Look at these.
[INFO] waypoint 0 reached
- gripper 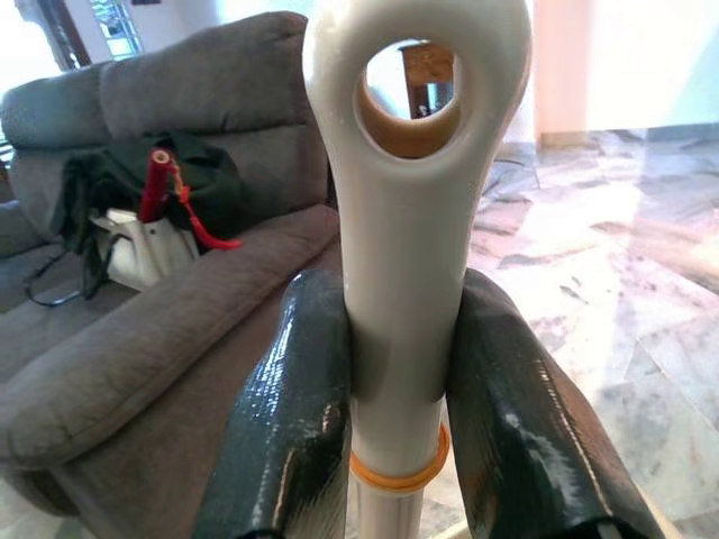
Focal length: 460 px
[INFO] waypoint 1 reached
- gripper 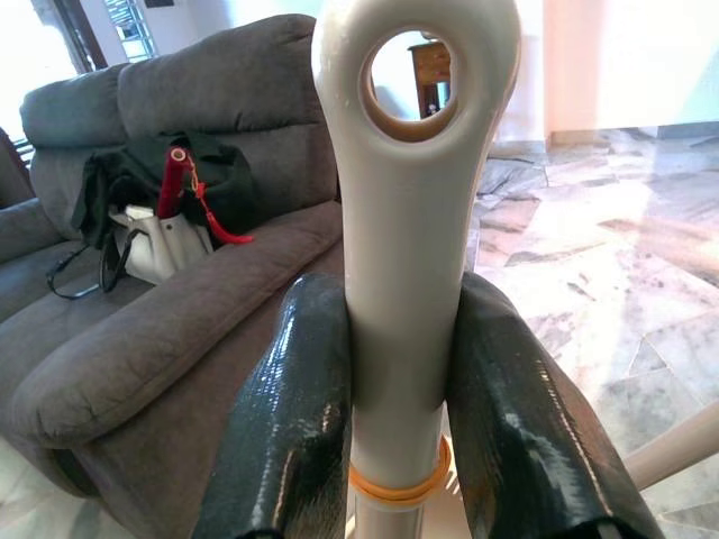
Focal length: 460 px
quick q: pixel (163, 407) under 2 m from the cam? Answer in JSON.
{"value": true}
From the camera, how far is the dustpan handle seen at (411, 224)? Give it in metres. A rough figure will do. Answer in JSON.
{"value_m": 0.07}
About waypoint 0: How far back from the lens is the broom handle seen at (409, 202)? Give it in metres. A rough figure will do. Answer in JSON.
{"value_m": 0.06}
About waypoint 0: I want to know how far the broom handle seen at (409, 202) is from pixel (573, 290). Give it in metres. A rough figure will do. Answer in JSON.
{"value_m": 1.44}
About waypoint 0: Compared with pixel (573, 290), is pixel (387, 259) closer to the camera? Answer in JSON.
{"value": true}
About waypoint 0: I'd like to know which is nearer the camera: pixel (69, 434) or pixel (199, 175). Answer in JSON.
{"value": "pixel (69, 434)"}
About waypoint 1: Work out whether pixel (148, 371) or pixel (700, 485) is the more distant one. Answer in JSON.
{"value": "pixel (700, 485)"}
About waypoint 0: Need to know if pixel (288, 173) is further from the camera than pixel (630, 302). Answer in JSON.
{"value": false}
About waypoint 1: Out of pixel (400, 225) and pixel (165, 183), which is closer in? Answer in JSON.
{"value": "pixel (400, 225)"}
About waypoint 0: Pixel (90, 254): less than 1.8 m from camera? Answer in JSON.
{"value": true}
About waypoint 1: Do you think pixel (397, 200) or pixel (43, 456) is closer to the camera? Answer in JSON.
{"value": "pixel (397, 200)"}
